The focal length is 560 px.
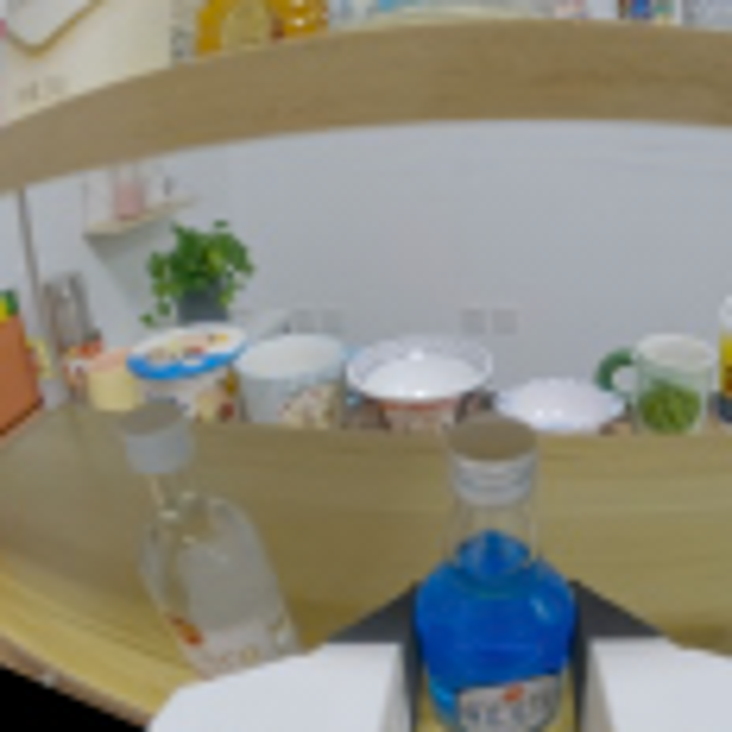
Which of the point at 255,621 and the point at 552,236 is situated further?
the point at 552,236

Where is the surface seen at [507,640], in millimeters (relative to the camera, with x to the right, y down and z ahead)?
(26, 57, 100)

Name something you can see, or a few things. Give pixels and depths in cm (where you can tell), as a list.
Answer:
- wooden shelf (501,78): 5.1 cm
- clear bottle (205,552)
- green mug (665,381): 48.6 cm
- wooden counter (659,514): 20.9 cm

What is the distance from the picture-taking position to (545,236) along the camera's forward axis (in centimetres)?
180.0

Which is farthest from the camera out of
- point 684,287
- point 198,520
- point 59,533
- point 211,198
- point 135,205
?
point 211,198

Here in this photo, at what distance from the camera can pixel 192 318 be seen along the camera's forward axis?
1407 millimetres

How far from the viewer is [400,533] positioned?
22.9cm

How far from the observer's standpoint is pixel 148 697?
15.5 cm

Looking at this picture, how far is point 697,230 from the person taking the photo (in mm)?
1630

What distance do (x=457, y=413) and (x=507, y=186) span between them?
4.802ft

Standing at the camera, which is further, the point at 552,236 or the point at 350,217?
the point at 350,217

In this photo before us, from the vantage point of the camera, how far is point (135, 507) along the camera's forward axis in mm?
260

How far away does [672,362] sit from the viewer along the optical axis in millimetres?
493

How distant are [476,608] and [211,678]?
0.329ft

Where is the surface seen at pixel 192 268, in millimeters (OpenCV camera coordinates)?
(-462, -244, 1383)

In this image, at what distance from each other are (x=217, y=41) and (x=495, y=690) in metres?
0.23

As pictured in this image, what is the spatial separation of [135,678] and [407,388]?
412 mm

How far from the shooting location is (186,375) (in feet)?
1.87
